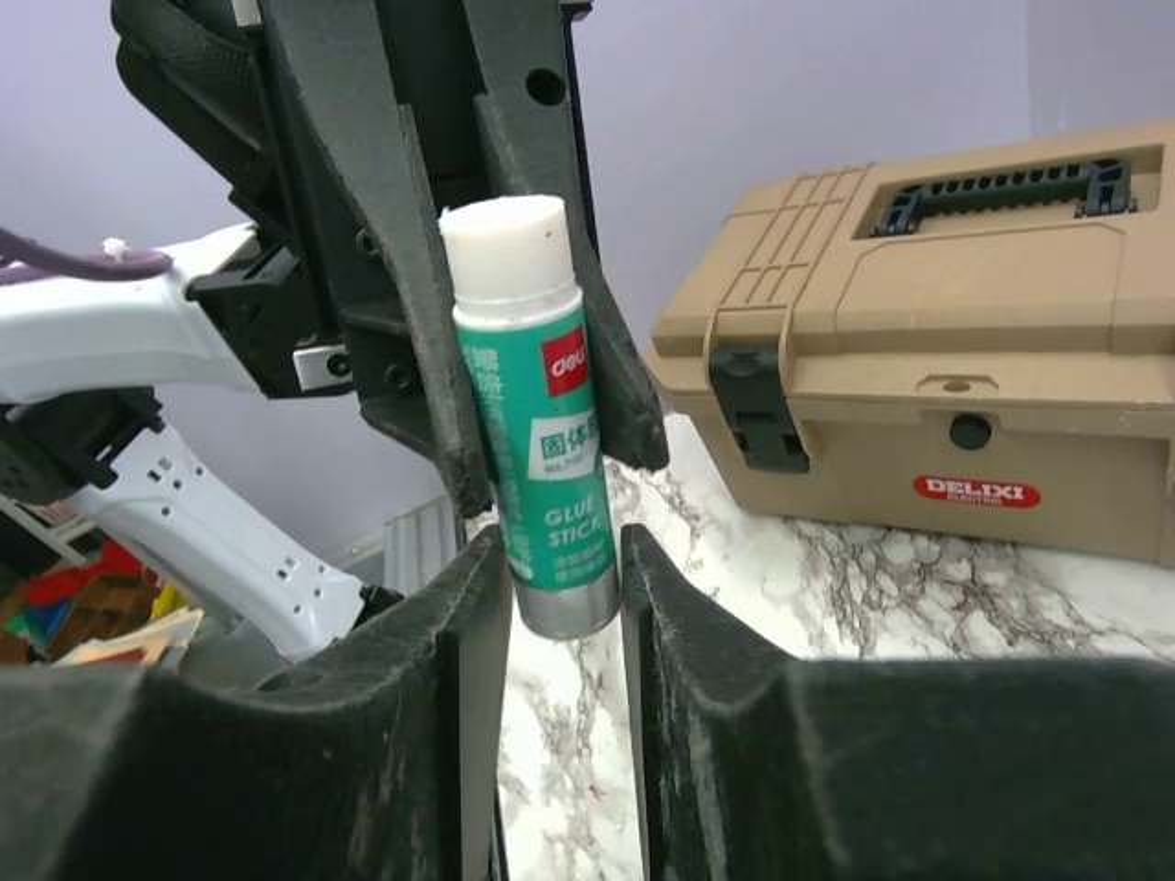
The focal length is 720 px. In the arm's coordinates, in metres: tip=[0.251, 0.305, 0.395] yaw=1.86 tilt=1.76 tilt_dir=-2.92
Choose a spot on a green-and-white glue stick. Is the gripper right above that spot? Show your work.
Green-and-white glue stick: pixel (507, 246)
Going straight down, the gripper lands at: (564, 539)
Error right in the picture ~ 0.022 m (as if seen from straight overhead; perspective puts the point's pixel left of the landing spot)
Error up in the picture ~ -0.015 m (as if seen from straight overhead; perspective puts the point's pixel above the landing spot)
Picture right, in the arm's axes = (cos(yaw), sin(yaw)) = (cos(1.86), sin(1.86)) = (-0.285, 0.958)
Picture up, in the arm's axes = (-sin(yaw), cos(yaw)) = (-0.958, -0.285)
Move = error right * picture right + error up * picture up = 0.022 * (-0.285, 0.958) + (-0.015) * (-0.958, -0.285) = (0.008, 0.025) m
Goal = tip + move = (0.251, 0.305) + (0.008, 0.025) = (0.259, 0.330) m
Length of the move = sqrt(0.008**2 + 0.025**2) = 0.026 m
Lined up (within 0.02 m)? 0.026 >= 0.02, so no
